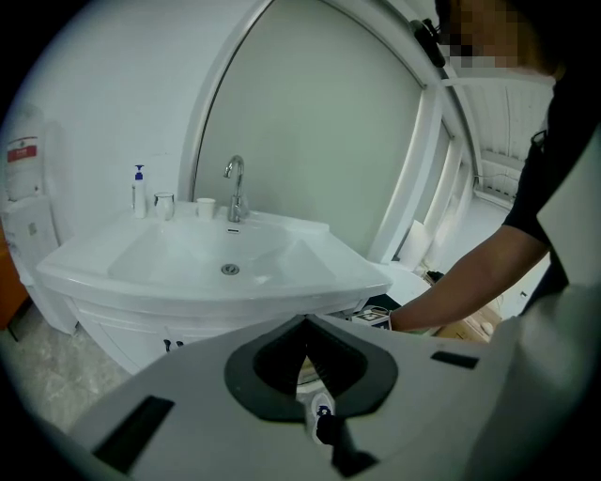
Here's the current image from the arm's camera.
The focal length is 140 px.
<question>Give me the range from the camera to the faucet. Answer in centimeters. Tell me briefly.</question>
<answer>Maybe 53.6 centimeters.</answer>
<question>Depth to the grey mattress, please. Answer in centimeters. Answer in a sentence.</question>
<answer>I can't find the grey mattress in this picture.</answer>
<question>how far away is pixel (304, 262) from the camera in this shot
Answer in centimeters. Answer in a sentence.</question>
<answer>I'd say 56.1 centimeters.</answer>
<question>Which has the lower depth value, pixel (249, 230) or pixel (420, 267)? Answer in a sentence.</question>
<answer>Pretty sure it's pixel (249, 230).</answer>
